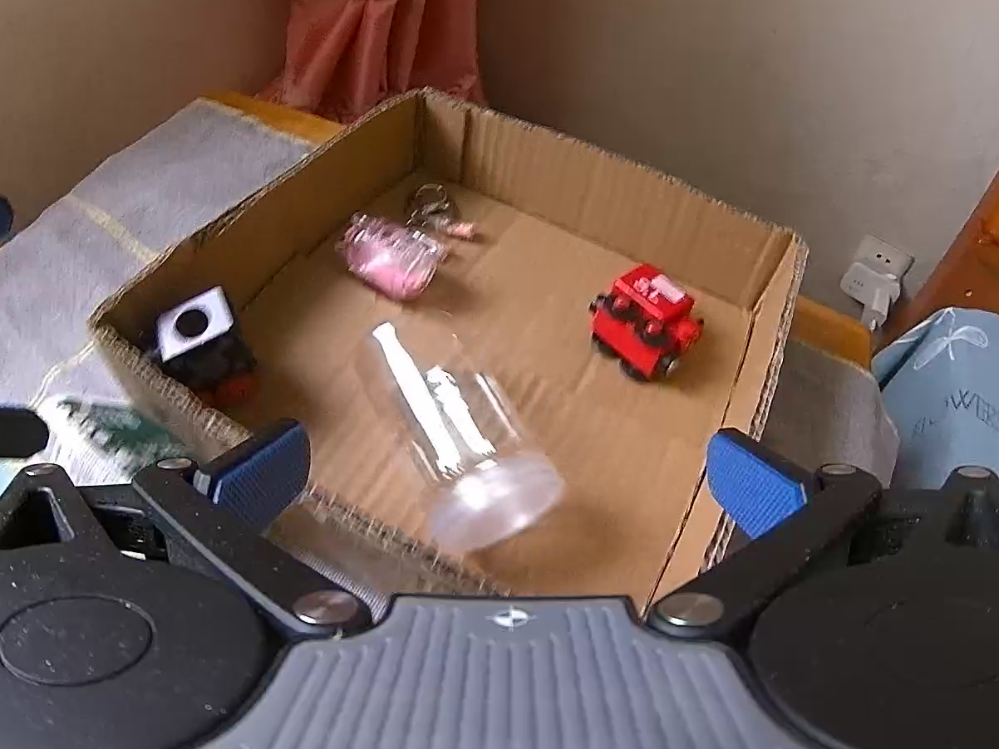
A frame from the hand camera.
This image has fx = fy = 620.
Operator: Horizontal position check: is the wall socket right or left of the pink keychain pouch in the image?
(a) left
(b) right
Robot: b
Operator: If the robot picked up the pink keychain pouch, which horizontal direction would it need to carry it to reach the open cardboard box at (770,347)?
(a) right
(b) left
Robot: a
Operator: Versus the red toy car, is the wall socket closer or farther in camera depth?
(a) farther
(b) closer
Robot: a
